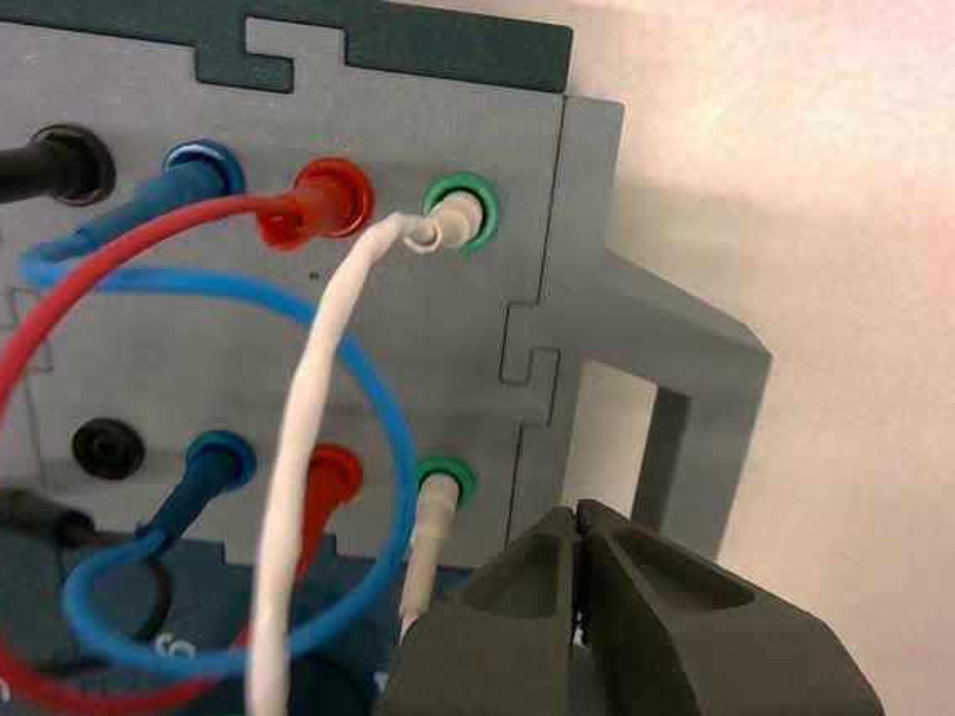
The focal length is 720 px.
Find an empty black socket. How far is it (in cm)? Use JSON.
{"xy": [105, 446], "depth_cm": 15.7}
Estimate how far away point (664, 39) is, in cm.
20.7
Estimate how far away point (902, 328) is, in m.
0.243
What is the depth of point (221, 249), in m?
0.143
